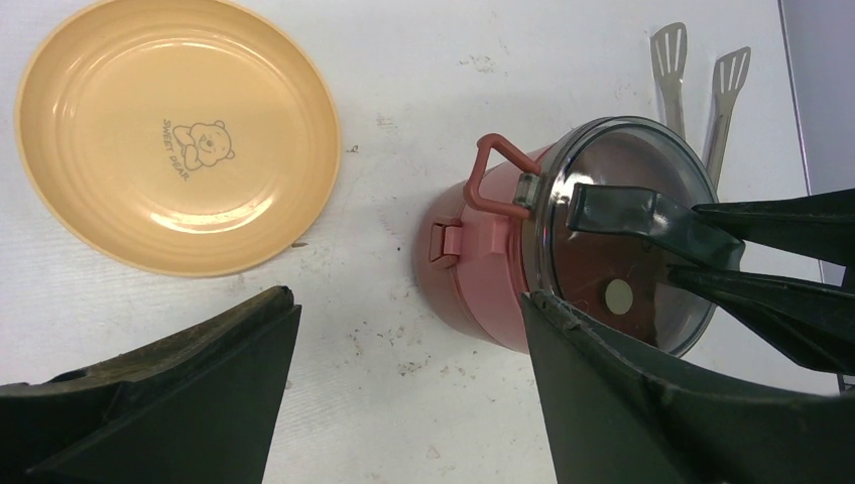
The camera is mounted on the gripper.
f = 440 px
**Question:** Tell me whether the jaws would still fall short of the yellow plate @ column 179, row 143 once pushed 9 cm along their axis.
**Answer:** yes

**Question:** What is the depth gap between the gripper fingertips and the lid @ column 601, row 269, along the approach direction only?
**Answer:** 6.6 cm

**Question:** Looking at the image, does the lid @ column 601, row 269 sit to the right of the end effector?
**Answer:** yes

